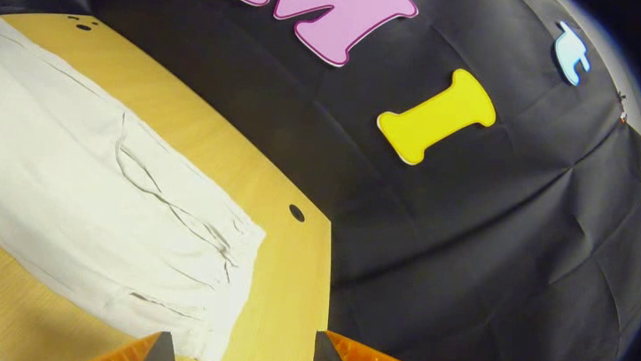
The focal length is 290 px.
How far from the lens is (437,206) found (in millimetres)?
790

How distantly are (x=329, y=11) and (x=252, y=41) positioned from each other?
204 millimetres

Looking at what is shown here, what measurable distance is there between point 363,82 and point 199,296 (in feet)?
1.973

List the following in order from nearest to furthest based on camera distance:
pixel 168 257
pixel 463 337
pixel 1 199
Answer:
pixel 1 199 → pixel 168 257 → pixel 463 337

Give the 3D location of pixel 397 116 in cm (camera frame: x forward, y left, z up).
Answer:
(67.0, -19.5, 17.8)

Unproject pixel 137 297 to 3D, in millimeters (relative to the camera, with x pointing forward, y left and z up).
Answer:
(213, 175, -130)

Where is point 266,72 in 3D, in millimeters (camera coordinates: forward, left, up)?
(651, 117, 307)

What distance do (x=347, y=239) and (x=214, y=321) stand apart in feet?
2.264

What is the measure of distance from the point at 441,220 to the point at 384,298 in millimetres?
348

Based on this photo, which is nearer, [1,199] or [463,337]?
[1,199]

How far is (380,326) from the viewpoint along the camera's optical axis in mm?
859

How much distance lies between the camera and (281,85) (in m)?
0.669

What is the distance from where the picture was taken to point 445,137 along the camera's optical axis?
0.680 metres

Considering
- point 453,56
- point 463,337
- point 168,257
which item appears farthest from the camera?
point 463,337

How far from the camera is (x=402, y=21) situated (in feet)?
1.763

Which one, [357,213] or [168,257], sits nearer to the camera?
[168,257]

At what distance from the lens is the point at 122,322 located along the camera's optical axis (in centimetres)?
18.3

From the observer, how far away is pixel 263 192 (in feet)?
2.011

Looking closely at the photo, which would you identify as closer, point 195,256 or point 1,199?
point 1,199

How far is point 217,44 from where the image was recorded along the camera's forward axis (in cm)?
61.4

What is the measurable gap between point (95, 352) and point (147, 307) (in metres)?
0.081

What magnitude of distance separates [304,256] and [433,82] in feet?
1.777

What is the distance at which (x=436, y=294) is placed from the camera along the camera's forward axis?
852mm
